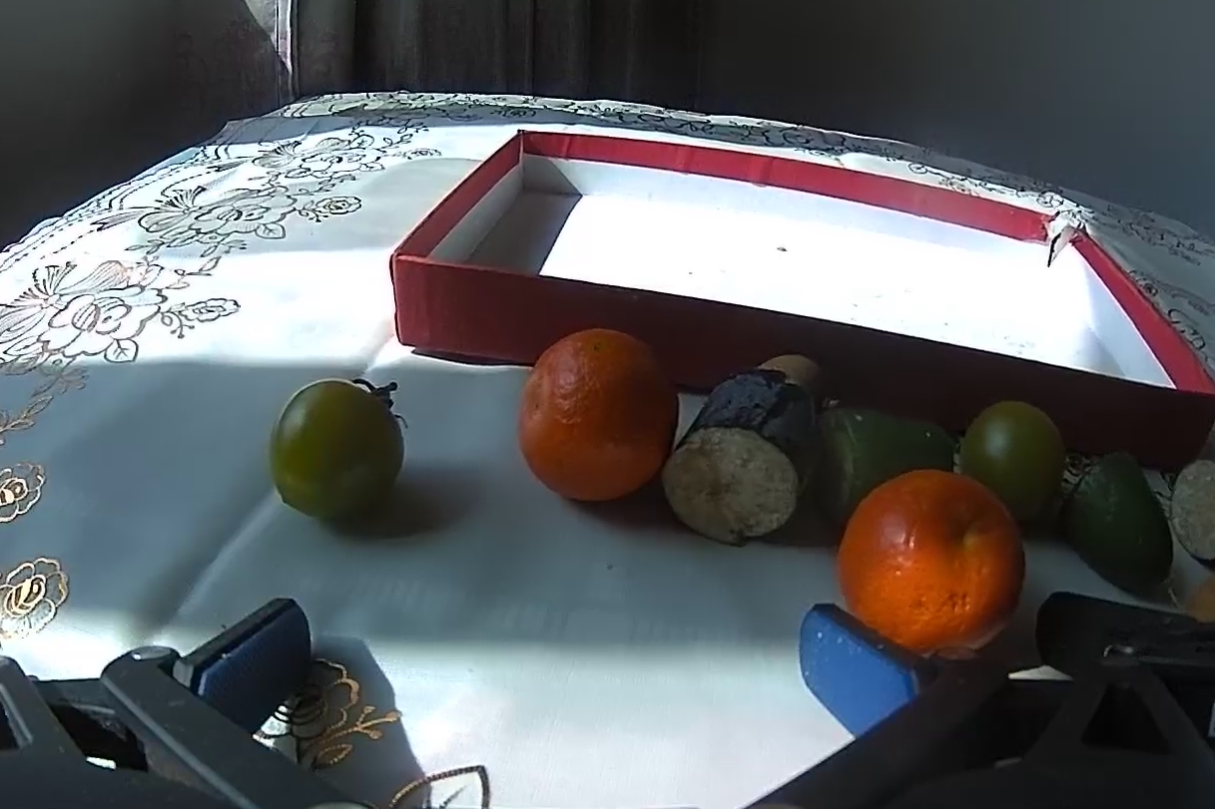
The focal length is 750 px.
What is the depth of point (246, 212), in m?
0.360
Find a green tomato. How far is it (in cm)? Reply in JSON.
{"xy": [335, 439], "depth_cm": 17.1}
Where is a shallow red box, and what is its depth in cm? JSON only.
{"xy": [735, 258], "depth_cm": 32.3}
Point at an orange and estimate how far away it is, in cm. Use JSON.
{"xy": [596, 425], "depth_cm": 17.2}
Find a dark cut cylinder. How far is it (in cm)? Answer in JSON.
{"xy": [735, 475], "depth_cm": 17.3}
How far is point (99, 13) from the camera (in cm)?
58.4
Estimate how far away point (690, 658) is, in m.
0.152
